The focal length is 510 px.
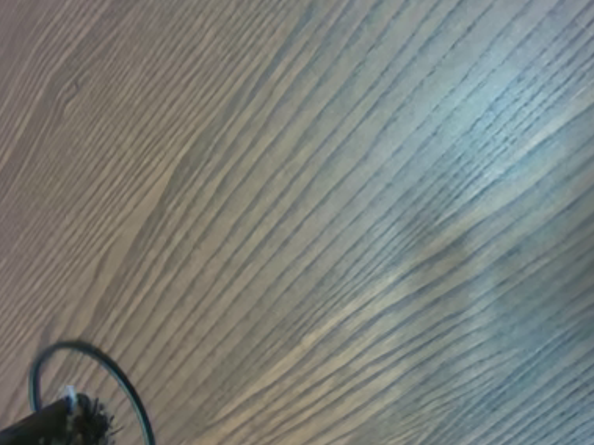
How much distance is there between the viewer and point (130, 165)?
1.008ft

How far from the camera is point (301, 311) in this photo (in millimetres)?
263

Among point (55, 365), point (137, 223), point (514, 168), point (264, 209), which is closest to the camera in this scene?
point (514, 168)

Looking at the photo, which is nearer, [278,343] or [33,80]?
[278,343]

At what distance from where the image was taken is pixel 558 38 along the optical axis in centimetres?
19.4

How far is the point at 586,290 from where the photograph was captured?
19.7cm

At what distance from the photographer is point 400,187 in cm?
23.2

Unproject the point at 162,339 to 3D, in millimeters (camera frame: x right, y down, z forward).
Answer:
(-78, 69, 310)

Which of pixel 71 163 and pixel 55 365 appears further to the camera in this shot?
pixel 55 365

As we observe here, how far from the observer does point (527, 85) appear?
20.2cm

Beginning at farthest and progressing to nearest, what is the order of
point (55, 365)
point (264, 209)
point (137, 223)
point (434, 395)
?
point (55, 365) > point (137, 223) > point (264, 209) > point (434, 395)

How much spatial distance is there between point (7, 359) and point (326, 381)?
246mm

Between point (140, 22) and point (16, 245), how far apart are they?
6.79 inches

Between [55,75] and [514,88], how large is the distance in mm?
266

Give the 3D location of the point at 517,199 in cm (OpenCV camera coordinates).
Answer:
(9.4, -1.0, 20.7)

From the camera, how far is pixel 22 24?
0.337m

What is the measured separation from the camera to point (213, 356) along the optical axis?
0.960ft

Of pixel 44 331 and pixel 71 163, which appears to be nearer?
pixel 71 163

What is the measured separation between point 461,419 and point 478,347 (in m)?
0.037

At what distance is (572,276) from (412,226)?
0.072 metres

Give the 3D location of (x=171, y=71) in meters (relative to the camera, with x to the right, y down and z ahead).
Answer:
(-0.066, -0.081, 0.287)

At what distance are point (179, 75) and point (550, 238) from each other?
0.675ft

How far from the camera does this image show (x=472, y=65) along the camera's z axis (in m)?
0.212
